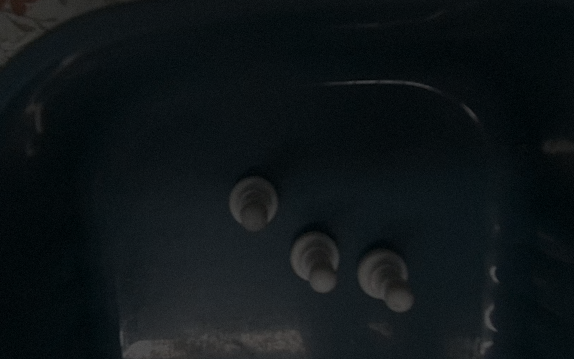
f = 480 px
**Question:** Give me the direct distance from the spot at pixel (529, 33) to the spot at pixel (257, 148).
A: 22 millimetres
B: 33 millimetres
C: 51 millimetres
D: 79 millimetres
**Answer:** D: 79 millimetres

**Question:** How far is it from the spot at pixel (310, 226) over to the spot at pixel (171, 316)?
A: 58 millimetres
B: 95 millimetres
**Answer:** A: 58 millimetres

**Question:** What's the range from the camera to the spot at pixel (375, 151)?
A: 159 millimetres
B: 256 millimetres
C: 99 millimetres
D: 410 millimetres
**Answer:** A: 159 millimetres

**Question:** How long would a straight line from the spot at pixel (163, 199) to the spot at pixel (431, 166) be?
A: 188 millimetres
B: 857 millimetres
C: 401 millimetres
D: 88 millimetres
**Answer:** D: 88 millimetres

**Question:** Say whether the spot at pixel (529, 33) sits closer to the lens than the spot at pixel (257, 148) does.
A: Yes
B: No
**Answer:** A: Yes

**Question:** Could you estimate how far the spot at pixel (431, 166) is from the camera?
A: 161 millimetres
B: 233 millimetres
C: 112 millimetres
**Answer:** A: 161 millimetres

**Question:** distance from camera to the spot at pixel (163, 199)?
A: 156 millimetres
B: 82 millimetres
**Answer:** A: 156 millimetres

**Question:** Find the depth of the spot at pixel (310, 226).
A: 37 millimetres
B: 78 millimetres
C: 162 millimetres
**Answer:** C: 162 millimetres

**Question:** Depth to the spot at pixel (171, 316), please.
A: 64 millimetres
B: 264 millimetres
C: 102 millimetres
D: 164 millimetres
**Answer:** D: 164 millimetres

